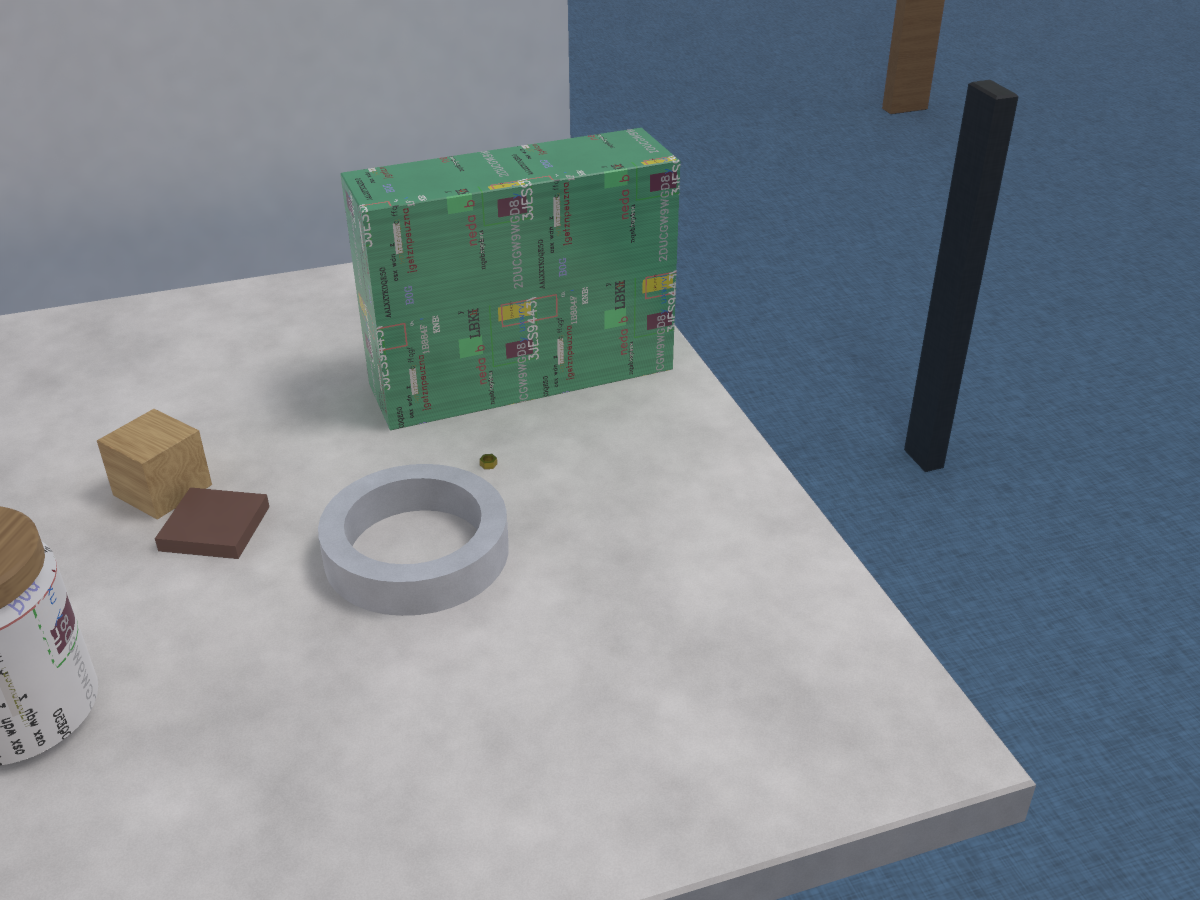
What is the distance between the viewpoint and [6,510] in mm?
551

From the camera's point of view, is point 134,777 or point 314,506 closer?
point 134,777

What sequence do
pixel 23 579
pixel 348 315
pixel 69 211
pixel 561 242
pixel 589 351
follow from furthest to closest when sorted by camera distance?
1. pixel 69 211
2. pixel 348 315
3. pixel 589 351
4. pixel 561 242
5. pixel 23 579

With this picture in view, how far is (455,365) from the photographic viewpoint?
774 mm

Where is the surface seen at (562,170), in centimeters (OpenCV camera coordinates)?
(-2.3, -17.2, 74.0)

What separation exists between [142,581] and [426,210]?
26.5cm

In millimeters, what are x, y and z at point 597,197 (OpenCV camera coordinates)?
(-2, -156, 745)

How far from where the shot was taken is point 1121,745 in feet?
5.73

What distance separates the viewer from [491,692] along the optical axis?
1.962 ft

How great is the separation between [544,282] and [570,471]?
122 millimetres

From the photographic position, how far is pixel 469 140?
1069 mm

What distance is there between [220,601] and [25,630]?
13.3cm

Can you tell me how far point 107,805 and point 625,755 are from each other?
23.6cm

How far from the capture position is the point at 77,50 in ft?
3.04

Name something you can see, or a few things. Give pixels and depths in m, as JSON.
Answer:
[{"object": "tile", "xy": [212, 523], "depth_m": 0.692}, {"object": "block", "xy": [154, 462], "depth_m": 0.693}]

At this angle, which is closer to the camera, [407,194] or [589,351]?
[407,194]

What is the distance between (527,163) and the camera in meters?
0.75

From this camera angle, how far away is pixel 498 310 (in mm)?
764
